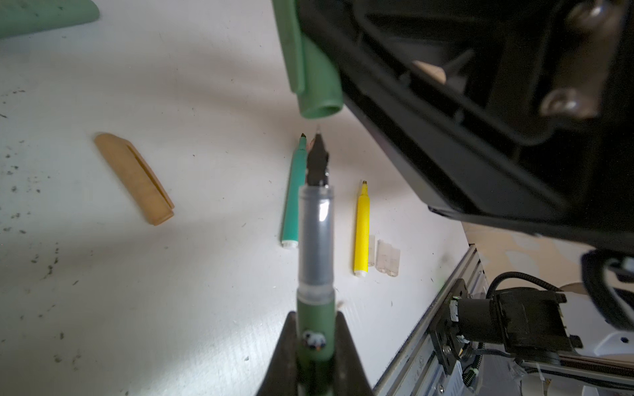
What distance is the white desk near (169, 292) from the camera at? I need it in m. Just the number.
0.138

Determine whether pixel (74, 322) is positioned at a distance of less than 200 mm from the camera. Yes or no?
yes

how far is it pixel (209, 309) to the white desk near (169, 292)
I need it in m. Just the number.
0.027

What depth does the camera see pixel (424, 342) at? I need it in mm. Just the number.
323

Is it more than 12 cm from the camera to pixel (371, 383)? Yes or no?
yes

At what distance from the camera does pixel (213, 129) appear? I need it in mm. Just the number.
184

